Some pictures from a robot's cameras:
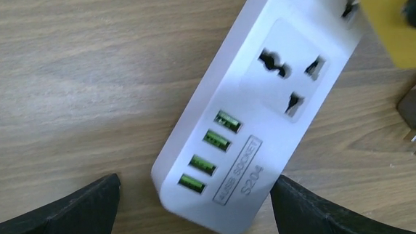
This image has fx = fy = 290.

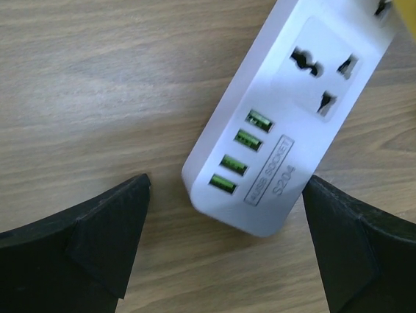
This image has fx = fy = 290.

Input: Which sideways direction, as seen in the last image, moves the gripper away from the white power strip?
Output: Left.
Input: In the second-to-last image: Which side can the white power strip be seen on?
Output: Right.
